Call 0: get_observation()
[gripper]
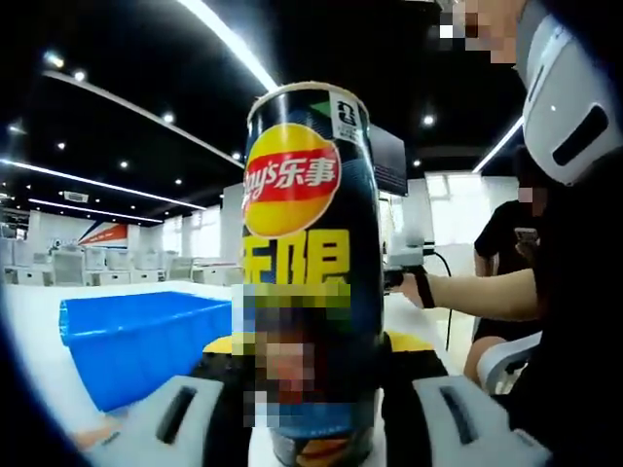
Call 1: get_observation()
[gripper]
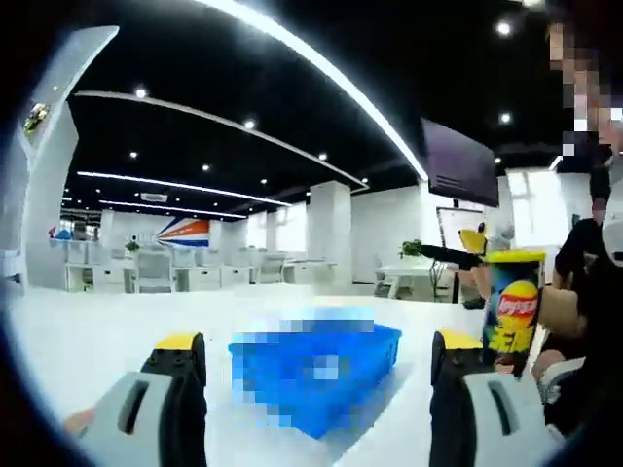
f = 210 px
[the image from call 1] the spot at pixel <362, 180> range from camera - 4.782 m
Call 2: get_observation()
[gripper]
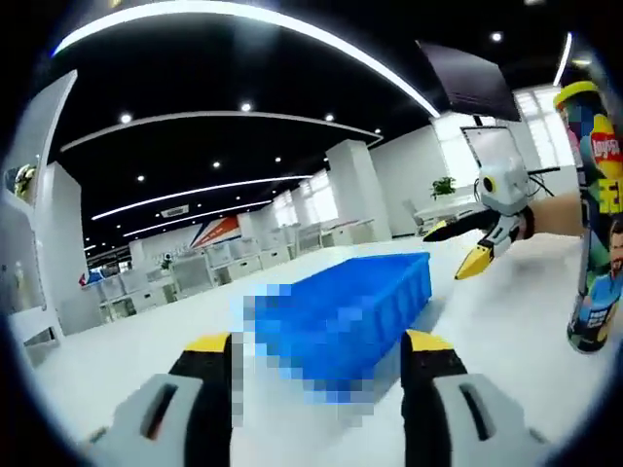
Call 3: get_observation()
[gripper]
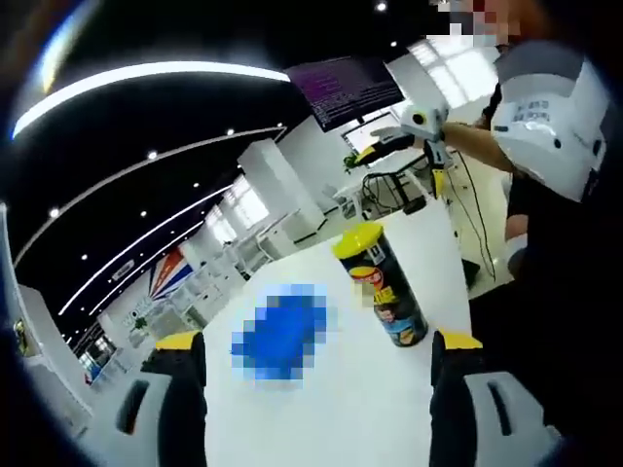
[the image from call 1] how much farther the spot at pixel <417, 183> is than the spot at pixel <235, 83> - 2.854 m
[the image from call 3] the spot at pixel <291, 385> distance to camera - 0.338 m
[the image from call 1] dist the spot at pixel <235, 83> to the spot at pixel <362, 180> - 3.654 m
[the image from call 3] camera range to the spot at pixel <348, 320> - 0.439 m
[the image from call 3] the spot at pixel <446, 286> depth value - 0.339 m
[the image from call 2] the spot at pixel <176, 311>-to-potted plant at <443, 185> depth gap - 1.837 m
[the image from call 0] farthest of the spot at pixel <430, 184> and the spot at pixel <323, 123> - the spot at pixel <430, 184>
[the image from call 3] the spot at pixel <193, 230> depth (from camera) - 5.542 m
